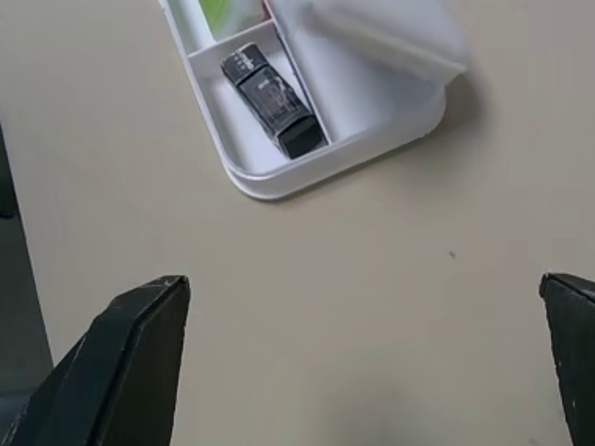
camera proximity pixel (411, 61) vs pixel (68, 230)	Pixel (411, 61)
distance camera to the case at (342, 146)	21.9cm
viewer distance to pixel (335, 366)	20.3cm
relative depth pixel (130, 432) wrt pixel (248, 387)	-11.8cm
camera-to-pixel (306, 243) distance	22.1cm
